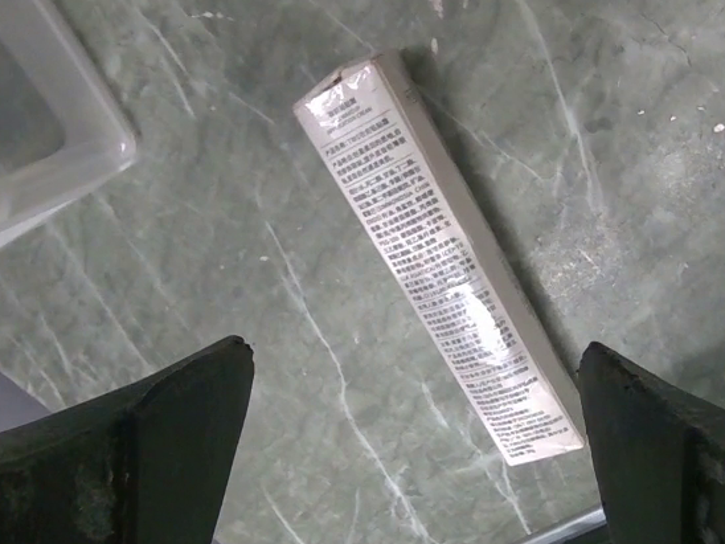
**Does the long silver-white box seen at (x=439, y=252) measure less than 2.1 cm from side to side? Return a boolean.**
false

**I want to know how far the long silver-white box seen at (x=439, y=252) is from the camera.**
19.4 cm

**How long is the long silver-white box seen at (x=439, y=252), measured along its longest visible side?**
16.3 cm

